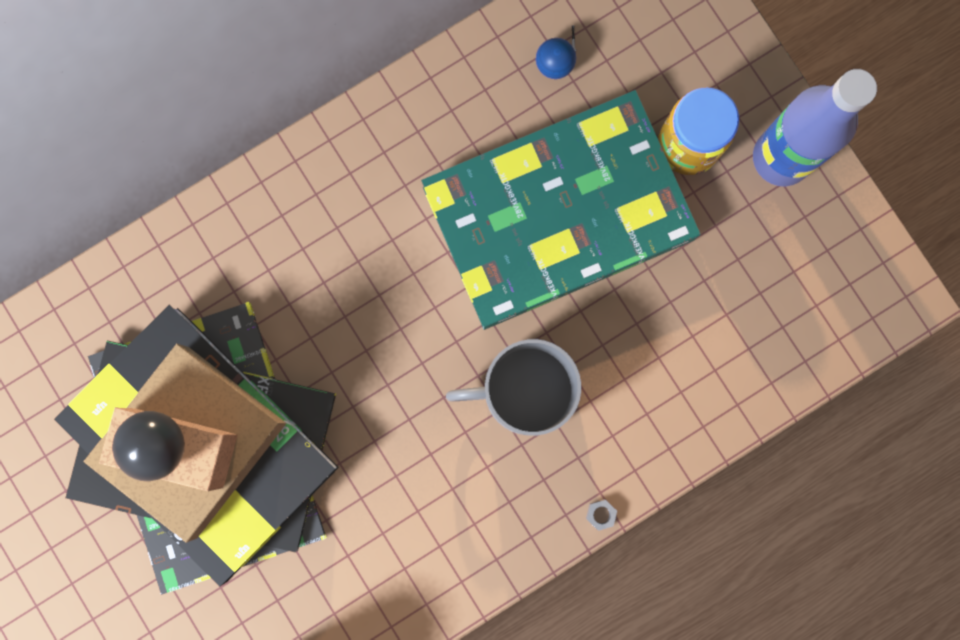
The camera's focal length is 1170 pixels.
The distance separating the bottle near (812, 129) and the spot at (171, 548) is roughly 697mm.
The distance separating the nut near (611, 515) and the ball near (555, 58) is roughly 440mm.
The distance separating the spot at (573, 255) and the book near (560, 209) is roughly 46mm.
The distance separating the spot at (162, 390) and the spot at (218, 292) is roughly 141mm.
